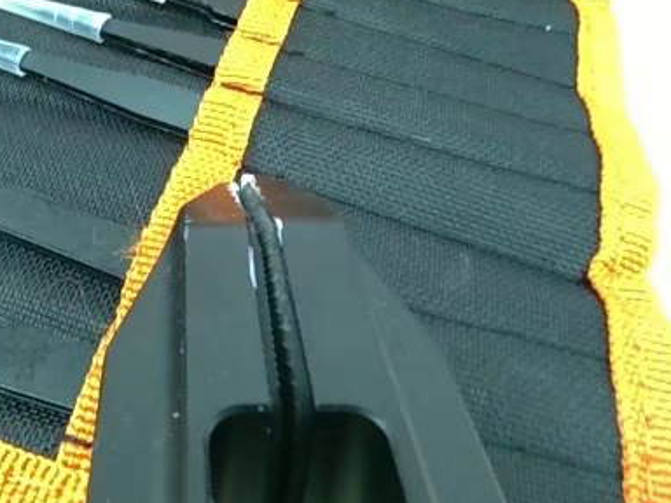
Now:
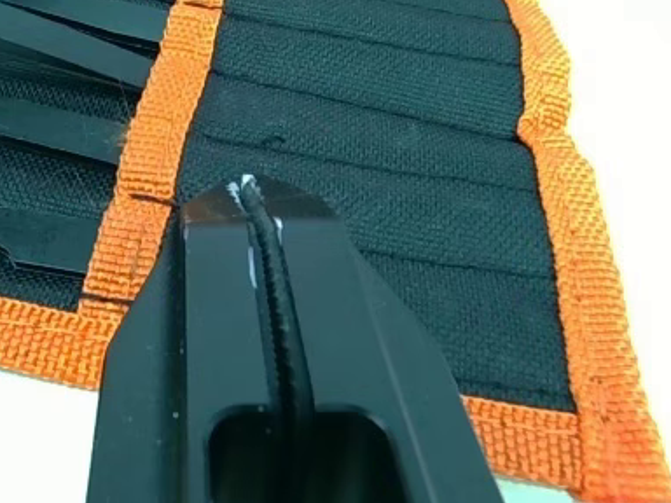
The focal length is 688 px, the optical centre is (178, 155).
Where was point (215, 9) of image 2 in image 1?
[255, 95]
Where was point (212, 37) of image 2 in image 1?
[248, 128]
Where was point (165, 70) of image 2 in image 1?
[190, 166]
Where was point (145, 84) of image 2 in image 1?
[169, 176]
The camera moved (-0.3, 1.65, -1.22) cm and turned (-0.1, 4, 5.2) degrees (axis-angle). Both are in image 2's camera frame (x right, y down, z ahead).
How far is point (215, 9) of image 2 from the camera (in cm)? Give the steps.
Same point in image 1: (255, 95)
Lens distortion: small
Without the rotation = (255, 95) rotated by (0.1, -4, -5.2) degrees = (201, 90)
Disparity in y = 90 - 9 = 81 px
Pixels from centre = 90 - 155 = -65 px
Depth = (focal length * move down - pixels from centre * move ahead) / disparity = (688 * 1.65 - (-65) * (-1.22)) / 81 = (1135.2 - 79.3) / 81 = 1055.9 / 81 = 13.0 cm
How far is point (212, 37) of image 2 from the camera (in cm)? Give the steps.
Same point in image 1: (248, 128)
Lens distortion: small
Without the rotation = (248, 128) rotated by (0.1, -4, -5.2) degrees = (197, 123)
Disparity in y = 123 - 37 = 86 px
Pixels from centre = 123 - 155 = -32 px
Depth = (focal length * move down - pixels from centre * move ahead) / disparity = (688 * 1.65 - (-32) * (-1.22)) / 86 = (1135.2 - 39.04) / 86 = 1096.16 / 86 = 12.7 cm
